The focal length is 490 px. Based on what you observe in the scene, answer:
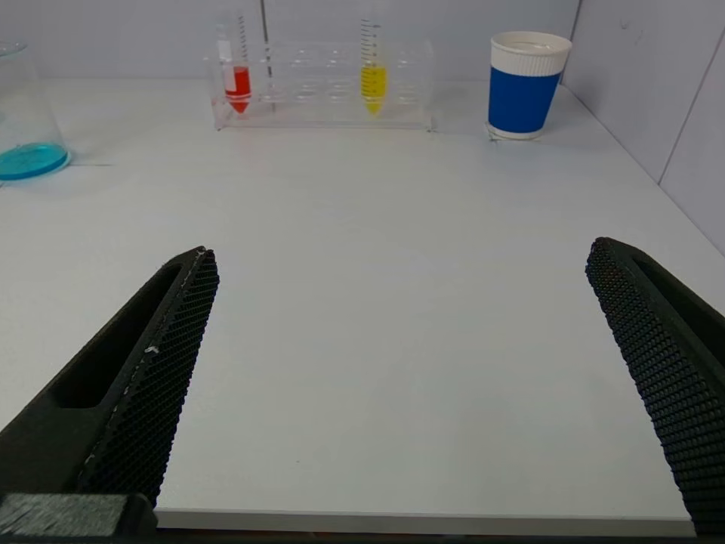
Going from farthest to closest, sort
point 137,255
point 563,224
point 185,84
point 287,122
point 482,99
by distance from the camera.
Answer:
point 185,84, point 482,99, point 287,122, point 563,224, point 137,255

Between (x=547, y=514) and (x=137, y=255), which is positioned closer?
(x=547, y=514)

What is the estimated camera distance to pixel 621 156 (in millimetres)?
494

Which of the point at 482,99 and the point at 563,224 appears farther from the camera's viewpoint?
the point at 482,99

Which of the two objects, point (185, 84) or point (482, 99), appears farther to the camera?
point (185, 84)

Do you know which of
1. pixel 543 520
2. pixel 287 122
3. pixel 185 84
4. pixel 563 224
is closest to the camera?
pixel 543 520

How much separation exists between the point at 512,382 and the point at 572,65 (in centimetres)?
53.5

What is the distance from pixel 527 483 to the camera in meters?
0.221

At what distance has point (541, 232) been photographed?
38.5 cm

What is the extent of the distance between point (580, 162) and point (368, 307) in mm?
297

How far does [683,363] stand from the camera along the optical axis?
0.085 m

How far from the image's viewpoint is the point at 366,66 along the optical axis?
1.733 ft

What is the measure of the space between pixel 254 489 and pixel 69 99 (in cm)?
60.1

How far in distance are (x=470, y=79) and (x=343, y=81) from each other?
201 mm

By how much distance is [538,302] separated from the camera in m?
0.320

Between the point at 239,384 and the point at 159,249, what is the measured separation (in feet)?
0.496

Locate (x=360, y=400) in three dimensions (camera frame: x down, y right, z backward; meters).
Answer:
(0.067, -0.001, -0.258)

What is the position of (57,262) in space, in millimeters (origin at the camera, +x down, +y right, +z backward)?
(-7, -220, -354)

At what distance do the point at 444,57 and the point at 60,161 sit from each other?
0.476m

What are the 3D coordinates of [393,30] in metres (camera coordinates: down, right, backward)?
(-0.314, 0.041, -0.642)

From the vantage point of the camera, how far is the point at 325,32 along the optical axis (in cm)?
64.1

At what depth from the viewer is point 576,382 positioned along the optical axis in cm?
26.7

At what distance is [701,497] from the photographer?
0.080m
